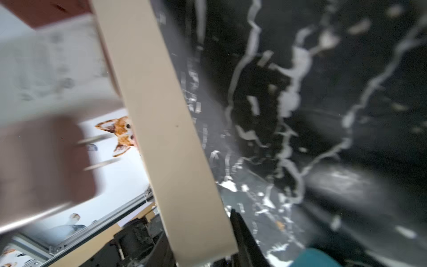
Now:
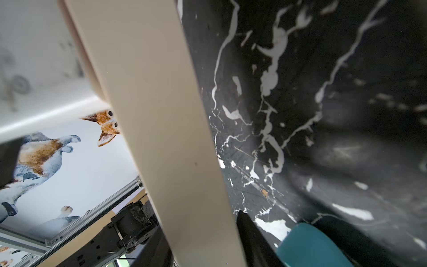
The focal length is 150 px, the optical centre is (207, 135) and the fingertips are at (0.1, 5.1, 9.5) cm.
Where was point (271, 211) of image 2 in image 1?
[287, 248]
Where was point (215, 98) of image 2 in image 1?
[229, 117]
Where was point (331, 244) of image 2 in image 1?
out of view
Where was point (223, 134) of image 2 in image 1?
[236, 155]
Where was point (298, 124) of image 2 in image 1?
[321, 150]
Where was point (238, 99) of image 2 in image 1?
[254, 119]
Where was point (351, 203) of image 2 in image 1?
[392, 252]
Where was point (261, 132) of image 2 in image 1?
[277, 156]
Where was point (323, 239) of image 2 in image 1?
out of view
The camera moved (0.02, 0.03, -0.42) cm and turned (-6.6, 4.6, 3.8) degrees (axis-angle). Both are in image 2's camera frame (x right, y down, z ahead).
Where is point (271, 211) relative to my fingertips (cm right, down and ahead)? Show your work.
Match in image 1: (287, 248)
Lens distortion: small
With the camera's turn undone = (287, 248) rotated by (6.6, -4.6, -3.8) degrees = (273, 215)
Disparity in y = 215 − 211 = 4 px, too small to triangulate
Estimated depth ≈ 12.8 cm
Right of the camera ≈ 5.5 cm
Down from the camera ≈ 6.1 cm
From the fingertips = (right, down, depth) − fingertips = (5.5, 6.1, 12.8) − (0.1, 5.1, 9.5) = (5.4, 1.0, 3.3) cm
Between the fingers? no
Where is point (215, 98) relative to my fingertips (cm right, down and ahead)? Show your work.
Match in image 1: (229, 117)
Lens distortion: small
With the camera's turn undone = (229, 117) rotated by (6.6, -4.6, -3.8) degrees = (215, 98)
Disparity in x = 215 − 215 = 0 px, too small to triangulate
Estimated depth ≈ 11.1 cm
Right of the camera ≈ 0.5 cm
Down from the camera ≈ -2.6 cm
From the fingertips = (right, down, depth) − fingertips = (0.5, -2.6, 11.1) − (0.1, 5.1, 9.5) = (0.4, -7.7, 1.6) cm
Between the fingers? no
